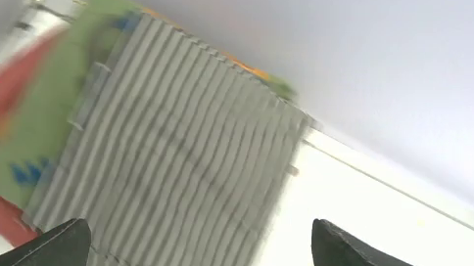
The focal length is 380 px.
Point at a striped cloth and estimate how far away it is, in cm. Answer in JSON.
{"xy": [181, 146], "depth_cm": 33.5}
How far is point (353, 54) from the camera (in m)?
0.352
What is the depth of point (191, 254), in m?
0.321
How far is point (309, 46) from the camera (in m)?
0.364
